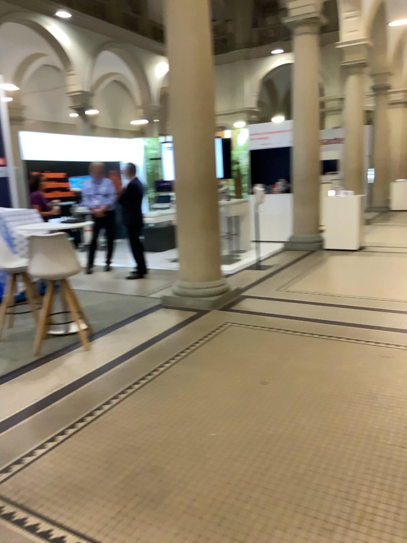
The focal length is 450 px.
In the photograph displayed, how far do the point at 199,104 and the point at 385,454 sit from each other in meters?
3.88

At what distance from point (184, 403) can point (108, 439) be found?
0.58m

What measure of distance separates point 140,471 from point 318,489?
2.93ft

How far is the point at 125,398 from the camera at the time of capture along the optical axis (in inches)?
123

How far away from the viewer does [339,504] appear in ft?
6.71

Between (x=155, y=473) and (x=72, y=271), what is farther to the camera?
(x=72, y=271)

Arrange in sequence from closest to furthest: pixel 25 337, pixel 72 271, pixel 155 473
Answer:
pixel 155 473 < pixel 72 271 < pixel 25 337

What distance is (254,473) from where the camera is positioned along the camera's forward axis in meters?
2.29

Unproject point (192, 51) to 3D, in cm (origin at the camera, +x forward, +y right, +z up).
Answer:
(481, -10, 227)

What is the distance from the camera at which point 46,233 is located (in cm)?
412

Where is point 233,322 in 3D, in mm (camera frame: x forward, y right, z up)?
(4586, 309, -573)

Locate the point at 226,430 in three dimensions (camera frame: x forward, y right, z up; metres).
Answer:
(2.69, 0.14, -0.98)

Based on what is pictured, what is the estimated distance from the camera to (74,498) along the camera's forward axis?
85.3 inches

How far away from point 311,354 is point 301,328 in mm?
600

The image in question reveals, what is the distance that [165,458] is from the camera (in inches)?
96.4

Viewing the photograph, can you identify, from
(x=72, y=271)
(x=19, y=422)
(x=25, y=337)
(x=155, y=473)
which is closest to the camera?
(x=155, y=473)

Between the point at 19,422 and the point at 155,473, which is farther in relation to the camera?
the point at 19,422

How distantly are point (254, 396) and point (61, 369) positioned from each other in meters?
1.62

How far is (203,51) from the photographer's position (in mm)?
4844

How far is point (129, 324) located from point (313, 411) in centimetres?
238

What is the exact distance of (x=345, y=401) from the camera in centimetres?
295

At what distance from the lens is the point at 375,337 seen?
13.2 feet

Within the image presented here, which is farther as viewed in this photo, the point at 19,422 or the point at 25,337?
the point at 25,337
